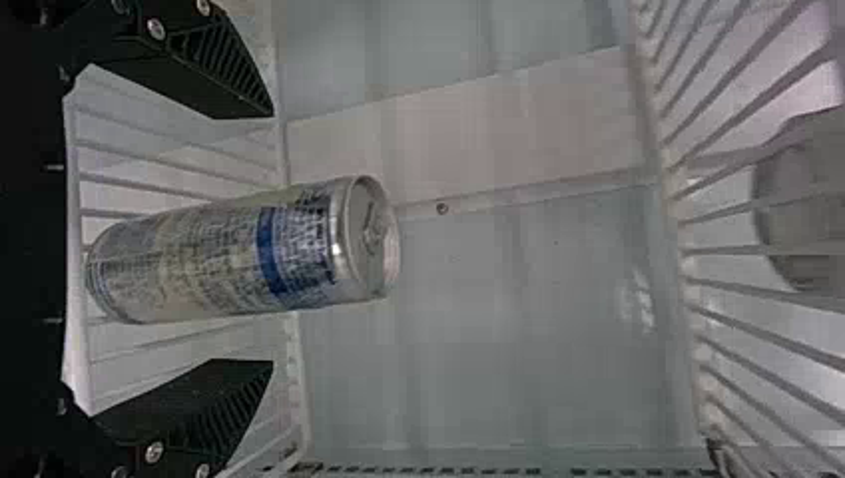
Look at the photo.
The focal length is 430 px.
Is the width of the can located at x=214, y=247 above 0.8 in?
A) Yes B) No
A
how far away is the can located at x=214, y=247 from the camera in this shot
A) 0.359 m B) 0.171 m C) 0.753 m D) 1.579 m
B
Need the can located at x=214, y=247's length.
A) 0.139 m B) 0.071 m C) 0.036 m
A
